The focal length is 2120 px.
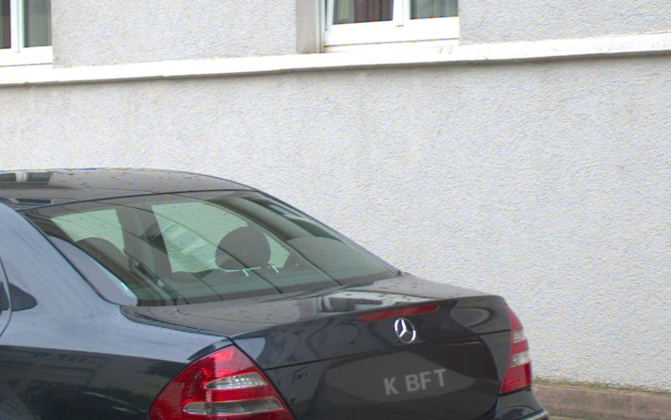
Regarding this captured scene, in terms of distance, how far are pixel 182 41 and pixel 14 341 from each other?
18.9 feet

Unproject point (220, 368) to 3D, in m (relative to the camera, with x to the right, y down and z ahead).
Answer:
(-0.34, 0.47, 6.39)

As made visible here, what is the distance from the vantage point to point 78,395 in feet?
21.6

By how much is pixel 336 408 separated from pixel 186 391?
21.3 inches

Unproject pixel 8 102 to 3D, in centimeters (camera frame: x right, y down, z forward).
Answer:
(-211, -69, 1373)

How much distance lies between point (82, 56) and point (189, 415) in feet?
23.1

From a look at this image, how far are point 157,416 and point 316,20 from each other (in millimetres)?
5554

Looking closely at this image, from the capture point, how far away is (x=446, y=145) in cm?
1102

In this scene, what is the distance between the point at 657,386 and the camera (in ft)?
33.1

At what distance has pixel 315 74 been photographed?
11.7 meters

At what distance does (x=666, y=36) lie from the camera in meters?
9.93

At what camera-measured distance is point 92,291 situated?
6772mm

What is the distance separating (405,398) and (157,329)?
31.9 inches

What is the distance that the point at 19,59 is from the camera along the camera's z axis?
45.5 feet

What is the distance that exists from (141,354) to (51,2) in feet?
26.4

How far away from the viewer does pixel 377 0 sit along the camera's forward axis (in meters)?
12.1

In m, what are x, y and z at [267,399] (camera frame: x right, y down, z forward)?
(-0.21, 0.56, 6.36)

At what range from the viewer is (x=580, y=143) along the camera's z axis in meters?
10.4
